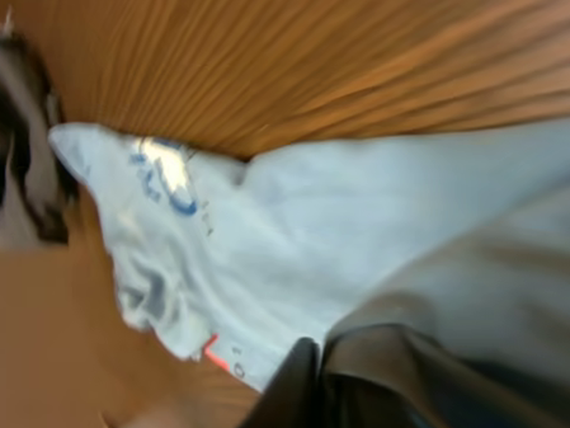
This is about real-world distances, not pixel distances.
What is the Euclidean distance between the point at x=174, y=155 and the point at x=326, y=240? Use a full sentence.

The point at x=174, y=155 and the point at x=326, y=240 are 0.15 metres apart.

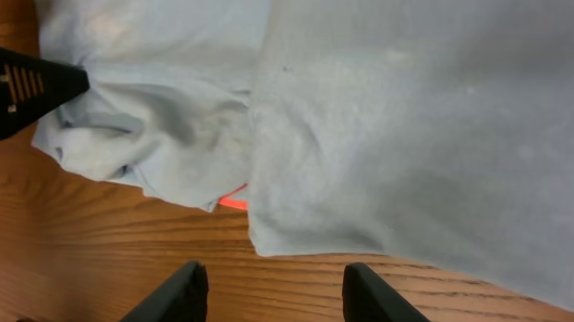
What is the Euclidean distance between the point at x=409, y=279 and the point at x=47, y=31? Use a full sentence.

The point at x=409, y=279 and the point at x=47, y=31 are 0.36 metres apart.

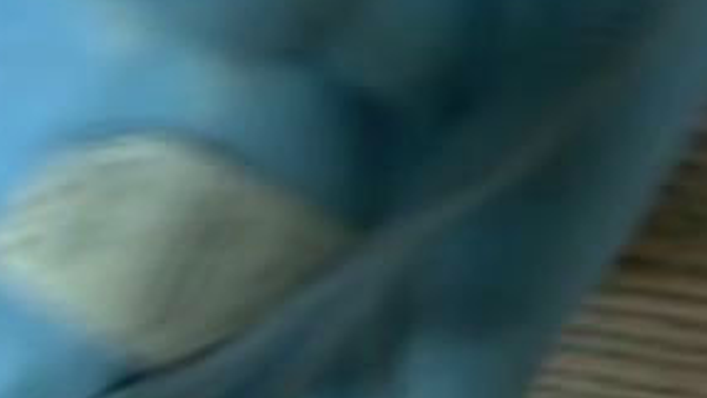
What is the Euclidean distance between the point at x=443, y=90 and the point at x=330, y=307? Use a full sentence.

The point at x=443, y=90 and the point at x=330, y=307 are 0.03 metres apart.

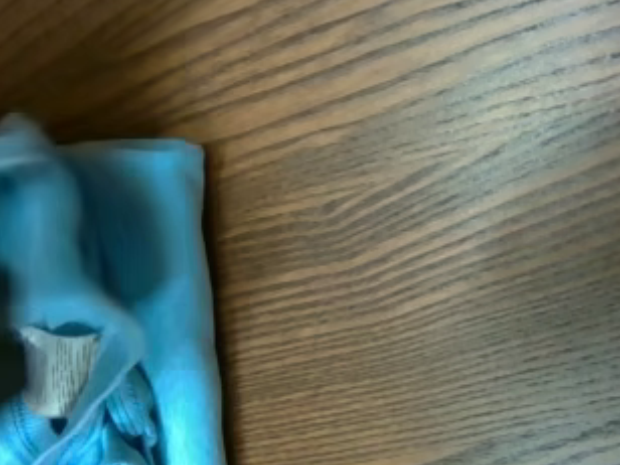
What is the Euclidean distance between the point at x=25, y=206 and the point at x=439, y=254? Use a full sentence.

The point at x=25, y=206 and the point at x=439, y=254 are 0.12 metres apart.

